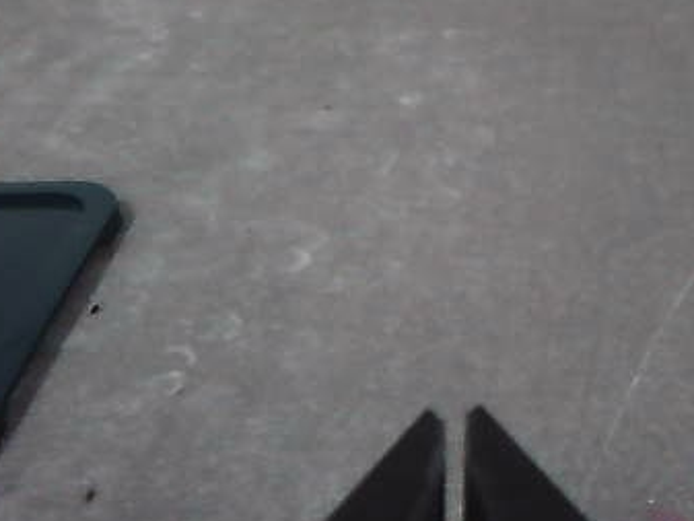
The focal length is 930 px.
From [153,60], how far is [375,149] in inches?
6.23

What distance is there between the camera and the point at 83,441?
11.34 inches

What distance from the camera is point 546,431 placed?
27.5 centimetres

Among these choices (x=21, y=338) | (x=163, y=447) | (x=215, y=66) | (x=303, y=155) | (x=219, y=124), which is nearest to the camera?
(x=163, y=447)

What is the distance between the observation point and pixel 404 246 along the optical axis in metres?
0.36

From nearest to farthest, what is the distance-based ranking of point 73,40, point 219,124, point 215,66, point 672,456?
point 672,456 → point 219,124 → point 215,66 → point 73,40

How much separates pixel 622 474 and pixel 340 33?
33.4 cm

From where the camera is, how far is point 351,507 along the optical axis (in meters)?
0.10

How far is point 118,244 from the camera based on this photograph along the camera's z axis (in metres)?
0.37

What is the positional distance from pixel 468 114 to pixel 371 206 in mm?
90

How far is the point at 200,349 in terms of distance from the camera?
31.8cm

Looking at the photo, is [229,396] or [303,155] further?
[303,155]

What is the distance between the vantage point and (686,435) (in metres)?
0.27

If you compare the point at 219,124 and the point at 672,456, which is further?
the point at 219,124

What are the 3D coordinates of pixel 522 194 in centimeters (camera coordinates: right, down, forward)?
(7.2, -2.7, 37.8)

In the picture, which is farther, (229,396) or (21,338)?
(21,338)

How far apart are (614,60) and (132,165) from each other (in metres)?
0.25

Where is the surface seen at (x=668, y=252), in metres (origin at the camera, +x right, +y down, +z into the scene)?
(0.121, -0.003, 0.340)

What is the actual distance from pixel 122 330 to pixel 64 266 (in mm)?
42

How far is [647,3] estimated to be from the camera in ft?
1.76

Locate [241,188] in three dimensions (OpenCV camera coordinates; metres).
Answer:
(-0.044, -0.031, 0.398)

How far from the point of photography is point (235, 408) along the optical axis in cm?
29.4

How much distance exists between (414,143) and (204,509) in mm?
209
